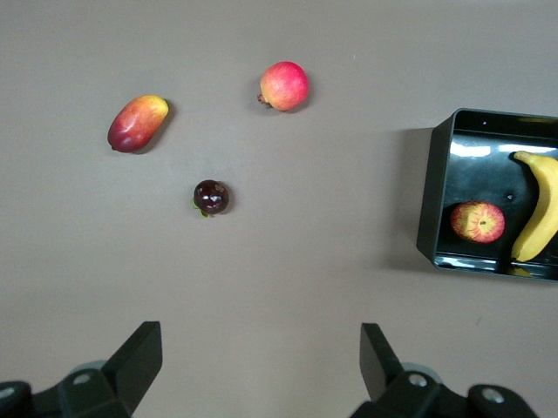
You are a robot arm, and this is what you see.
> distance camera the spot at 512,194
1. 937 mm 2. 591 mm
2
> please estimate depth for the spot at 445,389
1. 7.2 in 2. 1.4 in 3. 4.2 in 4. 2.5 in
3
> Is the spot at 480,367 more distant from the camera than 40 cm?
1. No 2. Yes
2
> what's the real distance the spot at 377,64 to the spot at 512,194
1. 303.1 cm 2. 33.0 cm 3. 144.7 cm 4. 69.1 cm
2
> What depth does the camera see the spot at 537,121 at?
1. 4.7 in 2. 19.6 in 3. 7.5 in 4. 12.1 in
2
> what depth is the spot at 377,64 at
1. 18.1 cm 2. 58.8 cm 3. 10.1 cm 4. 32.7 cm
2
